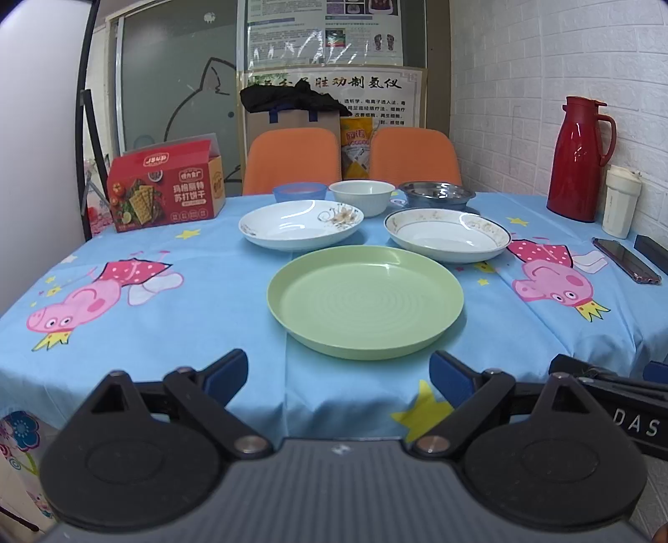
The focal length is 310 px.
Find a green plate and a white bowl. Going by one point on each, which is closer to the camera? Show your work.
Green plate: at (365, 301), depth ≈ 29.2 cm
White bowl: at (362, 196), depth ≈ 48.3 cm
Compare the depths: 29.2 < 48.3
Closer: green plate
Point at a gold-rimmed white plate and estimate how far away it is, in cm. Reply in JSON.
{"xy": [447, 234], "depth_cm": 44.0}
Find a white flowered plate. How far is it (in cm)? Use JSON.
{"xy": [301, 224], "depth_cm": 48.4}
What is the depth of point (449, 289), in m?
0.29
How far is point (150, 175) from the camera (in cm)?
47.4
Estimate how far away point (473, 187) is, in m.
1.28
